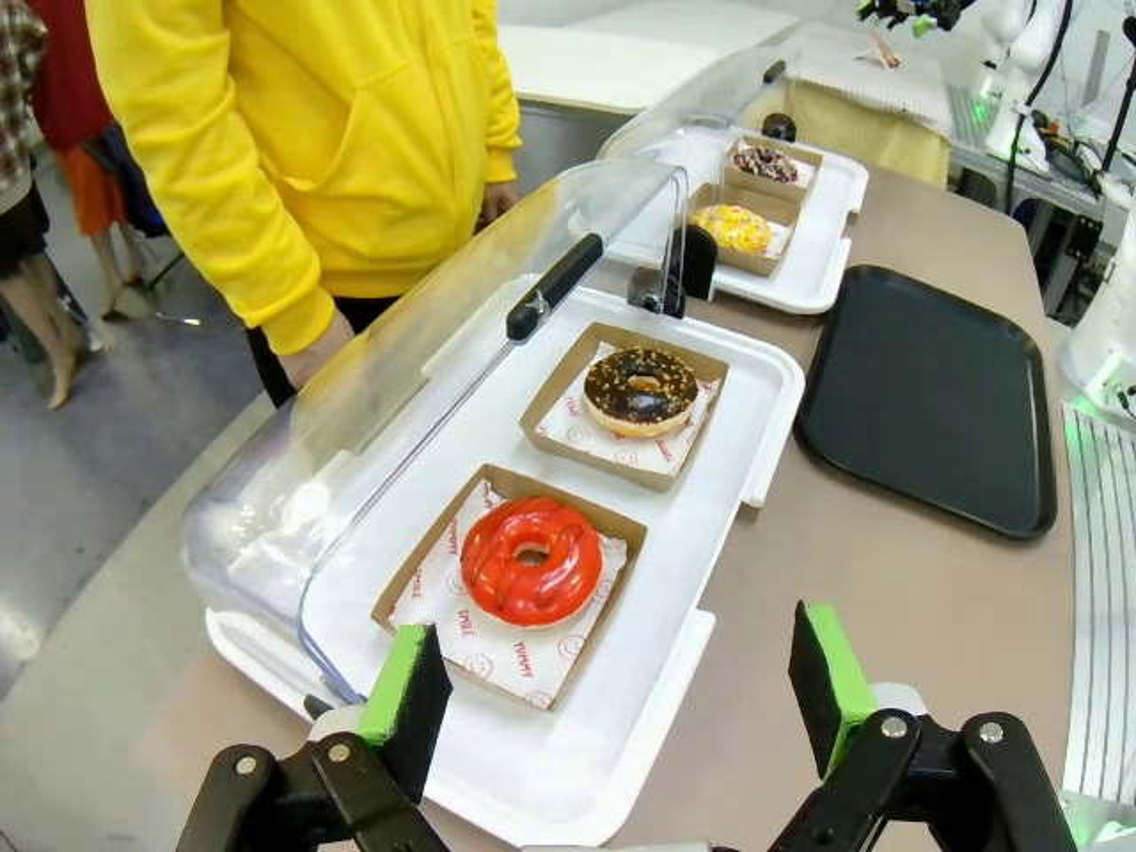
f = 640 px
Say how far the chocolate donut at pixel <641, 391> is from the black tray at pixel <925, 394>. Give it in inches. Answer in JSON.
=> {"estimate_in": 11.6}
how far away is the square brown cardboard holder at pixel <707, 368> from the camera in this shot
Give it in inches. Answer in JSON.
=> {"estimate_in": 21.8}
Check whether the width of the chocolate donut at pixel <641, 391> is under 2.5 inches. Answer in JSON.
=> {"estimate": false}
